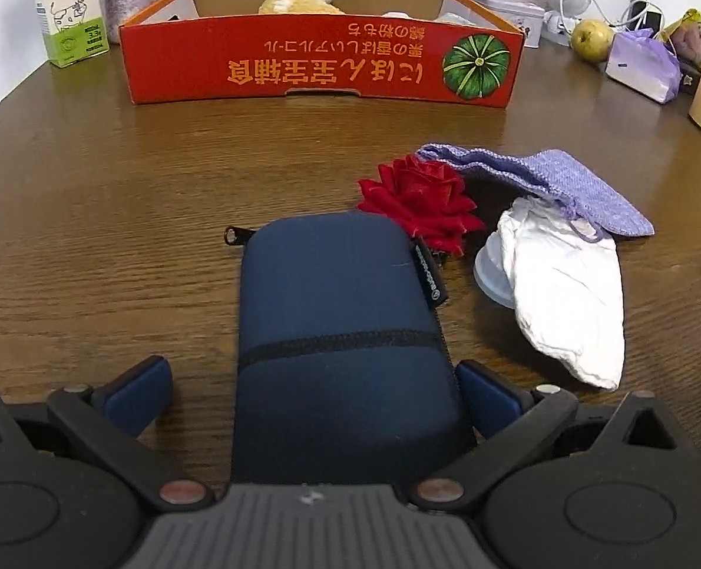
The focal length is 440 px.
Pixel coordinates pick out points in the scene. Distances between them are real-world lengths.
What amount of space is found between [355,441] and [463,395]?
0.040 metres

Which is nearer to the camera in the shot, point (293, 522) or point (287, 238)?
point (293, 522)

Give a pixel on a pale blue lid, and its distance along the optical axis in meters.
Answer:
(489, 269), 0.183 meters

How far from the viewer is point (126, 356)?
0.156m

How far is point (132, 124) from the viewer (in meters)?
0.291

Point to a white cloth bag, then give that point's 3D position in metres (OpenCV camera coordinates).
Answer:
(562, 292), at (0.083, 0.004, 0.158)

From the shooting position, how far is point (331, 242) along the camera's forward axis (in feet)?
0.547

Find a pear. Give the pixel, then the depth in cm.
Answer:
(591, 39), 49.2 cm

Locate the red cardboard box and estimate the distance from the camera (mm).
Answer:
(315, 63), 306 mm

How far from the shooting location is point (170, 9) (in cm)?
35.8

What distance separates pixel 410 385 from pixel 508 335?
2.75 inches

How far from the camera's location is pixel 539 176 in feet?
0.562

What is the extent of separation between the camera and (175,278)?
18.8 centimetres

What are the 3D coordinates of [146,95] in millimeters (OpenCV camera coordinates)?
(-165, -154, 308)

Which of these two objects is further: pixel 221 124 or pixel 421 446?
pixel 221 124

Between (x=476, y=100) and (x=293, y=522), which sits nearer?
(x=293, y=522)

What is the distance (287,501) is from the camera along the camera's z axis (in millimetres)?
59

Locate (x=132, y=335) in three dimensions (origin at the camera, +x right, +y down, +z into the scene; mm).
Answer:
(-89, 22, 164)

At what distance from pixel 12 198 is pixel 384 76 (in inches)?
11.44

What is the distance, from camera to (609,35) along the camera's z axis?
0.480 m

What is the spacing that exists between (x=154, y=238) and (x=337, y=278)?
109 mm

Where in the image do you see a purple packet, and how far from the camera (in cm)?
(641, 60), 43.7 cm

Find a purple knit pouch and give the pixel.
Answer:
(551, 184)
